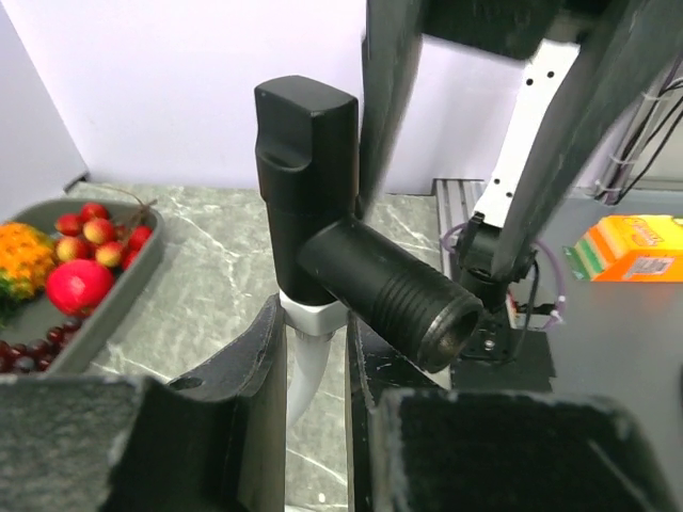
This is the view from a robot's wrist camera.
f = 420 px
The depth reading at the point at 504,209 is 450 mm.
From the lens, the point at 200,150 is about 807 mm away.
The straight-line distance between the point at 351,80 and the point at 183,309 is 446 mm.
